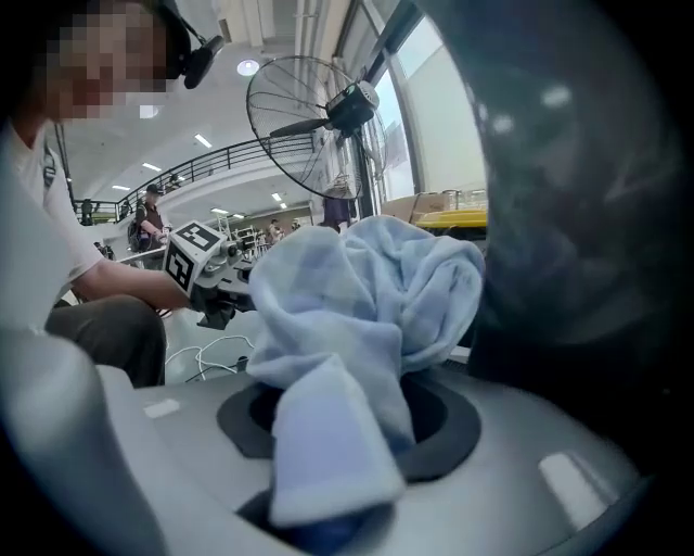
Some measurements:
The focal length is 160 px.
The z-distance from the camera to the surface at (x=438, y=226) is 465 mm.
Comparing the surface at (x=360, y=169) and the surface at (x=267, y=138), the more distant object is the surface at (x=360, y=169).
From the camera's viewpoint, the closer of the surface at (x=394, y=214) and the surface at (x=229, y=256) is the surface at (x=229, y=256).
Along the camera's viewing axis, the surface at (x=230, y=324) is 1100 mm out.
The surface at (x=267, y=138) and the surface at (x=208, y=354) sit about 1123 mm from each other.
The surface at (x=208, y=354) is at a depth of 752 mm.
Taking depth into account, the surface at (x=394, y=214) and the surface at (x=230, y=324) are 1466 mm apart.
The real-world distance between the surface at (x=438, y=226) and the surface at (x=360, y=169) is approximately 375 mm.
